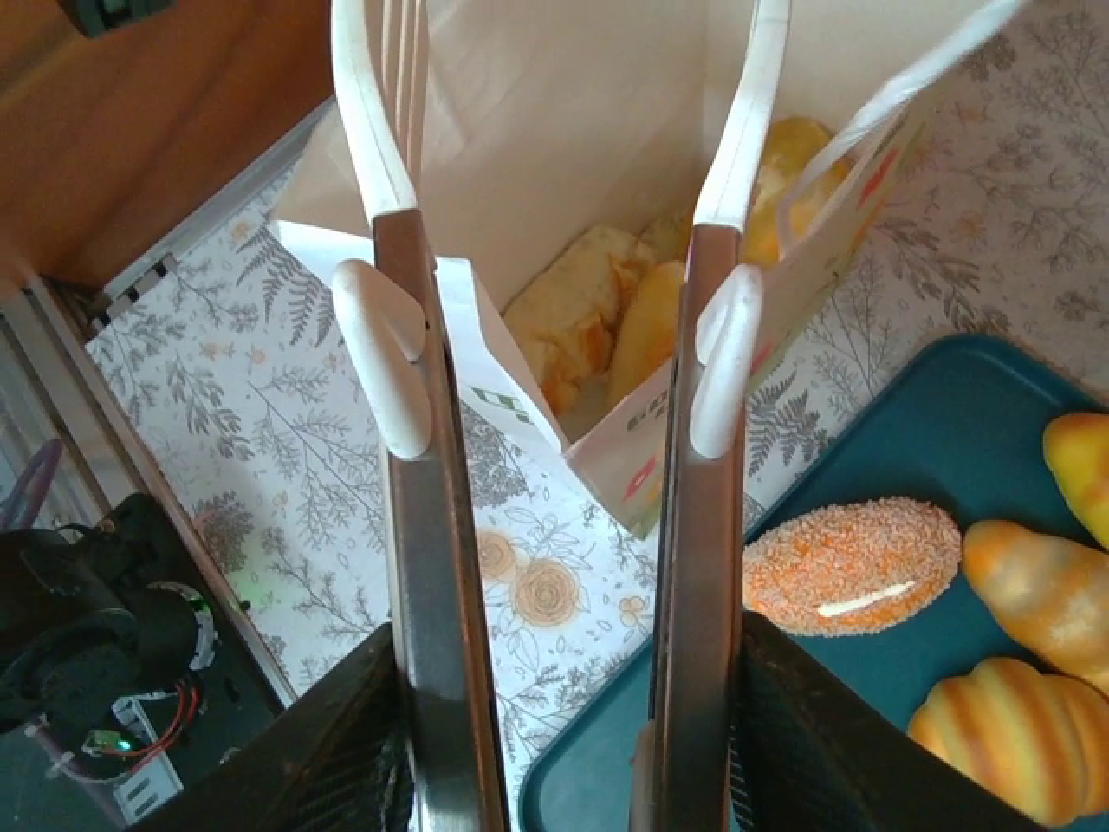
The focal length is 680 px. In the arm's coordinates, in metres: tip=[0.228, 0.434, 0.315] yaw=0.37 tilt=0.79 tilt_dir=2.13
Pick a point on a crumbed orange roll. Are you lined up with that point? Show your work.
Crumbed orange roll: at (849, 564)
Where the gripper would land if lowered straight down: (664, 634)
Error right in the picture ≈ 0.091 m
Error up in the picture ≈ 0.031 m
Picture right, in the arm's axes = (cos(yaw), sin(yaw)) = (cos(0.37), sin(0.37)) = (0.932, 0.362)
Picture up, in the arm's axes = (-sin(yaw), cos(yaw)) = (-0.362, 0.932)
Move = error right × picture right + error up × picture up = 0.091 × (0.932, 0.362) + 0.031 × (-0.362, 0.932) = (0.074, 0.062) m
New position = tip + move = (0.228, 0.434) + (0.074, 0.062) = (0.302, 0.496) m
Distance to move = √(0.074² + 0.062²) = 0.097 m
Lined up (within 0.02 m)? 0.097 ≥ 0.02, so no
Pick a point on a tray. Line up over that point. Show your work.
Tray: at (901, 409)
Where the gripper would land if lowered straight down: (664, 634)
Error right in the picture ≈ 0.140 m
Error up in the picture ≈ 0.118 m
Picture right, in the arm's axes = (cos(yaw), sin(yaw)) = (cos(0.37), sin(0.37)) = (0.932, 0.362)
Picture up, in the arm's axes = (-sin(yaw), cos(yaw)) = (-0.362, 0.932)
Move = error right × picture right + error up × picture up = 0.140 × (0.932, 0.362) + 0.118 × (-0.362, 0.932) = (0.088, 0.161) m
New position = tip + move = (0.228, 0.434) + (0.088, 0.161) = (0.316, 0.595) m
Distance to move = √(0.088² + 0.161²) = 0.183 m
Lined up before the move (within 0.02 m)? 0.183 ≥ 0.02, so no
